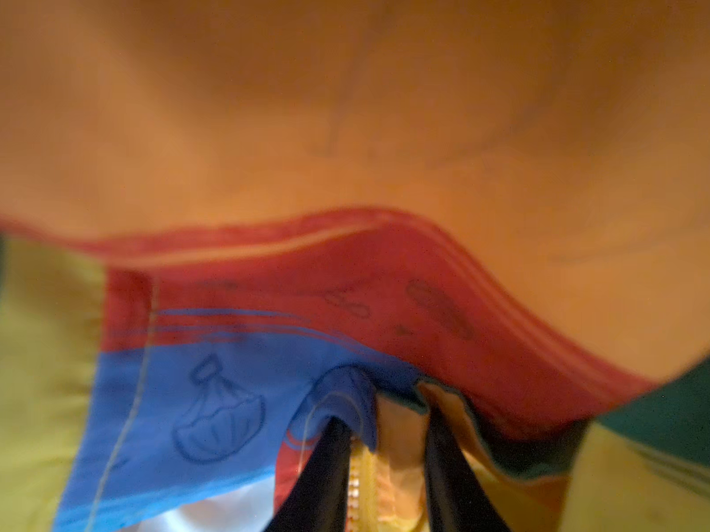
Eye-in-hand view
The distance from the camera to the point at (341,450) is 0.080 meters.
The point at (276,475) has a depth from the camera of 0.117 meters.
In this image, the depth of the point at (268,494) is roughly 0.137 meters.
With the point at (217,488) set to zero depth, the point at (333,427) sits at -0.029 meters.
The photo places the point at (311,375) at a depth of 0.111 meters.
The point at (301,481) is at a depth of 0.067 meters.
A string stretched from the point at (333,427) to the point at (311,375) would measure 0.029 meters.
